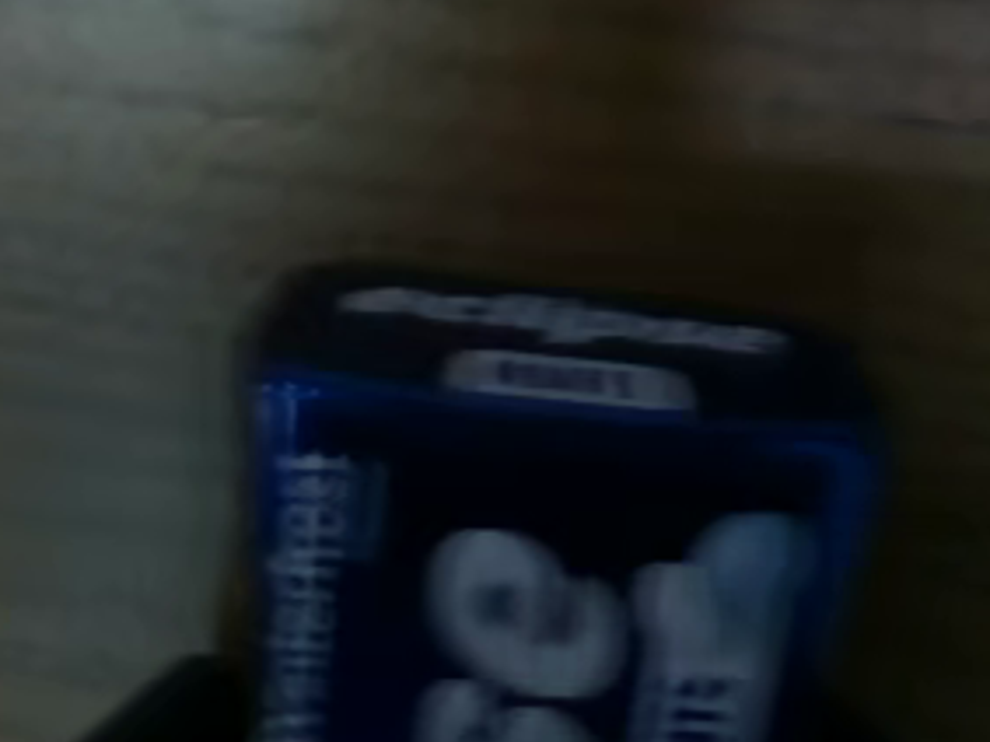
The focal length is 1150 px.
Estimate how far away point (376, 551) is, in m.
0.071
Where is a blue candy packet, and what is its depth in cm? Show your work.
Location: (564, 474)
Edge pixels: (260, 598), (841, 598)
Apparent size = 841 - 260 = 581 px
Physical size ≈ 3.7 cm
Distance from the camera = focal length * physical size / apparent size = 1150 * 3.7 / 581 = 7.3 cm
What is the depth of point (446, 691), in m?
0.073
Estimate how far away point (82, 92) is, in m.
0.087
